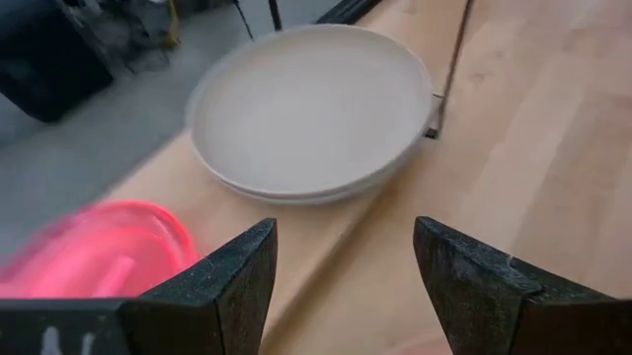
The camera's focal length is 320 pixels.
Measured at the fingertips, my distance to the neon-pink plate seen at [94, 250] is 21.7 centimetres.
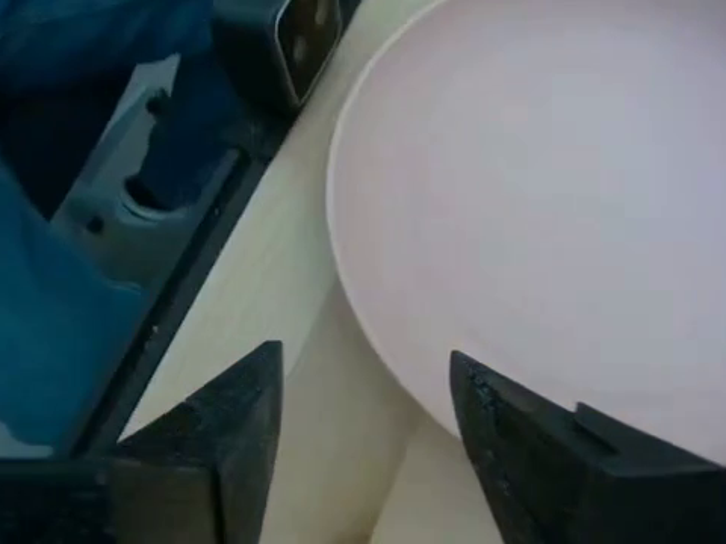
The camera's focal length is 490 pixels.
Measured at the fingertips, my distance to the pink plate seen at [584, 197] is 12.6 centimetres.
